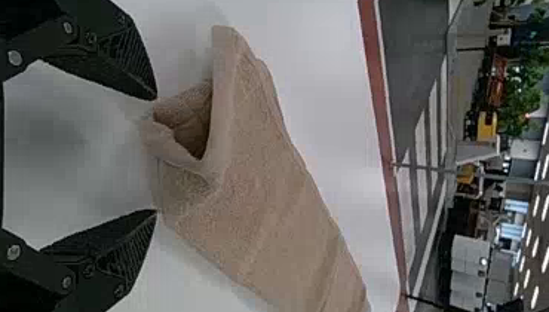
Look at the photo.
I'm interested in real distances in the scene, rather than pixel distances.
How much distance lies between the point at (374, 306) and the point at (114, 173), point to point? Round it.
approximately 30 inches

The point at (192, 232) vs the point at (159, 132), which is nearer the lens?
the point at (159, 132)

What distance separates the point at (324, 173) from the camera? Round it.
approximately 19 inches

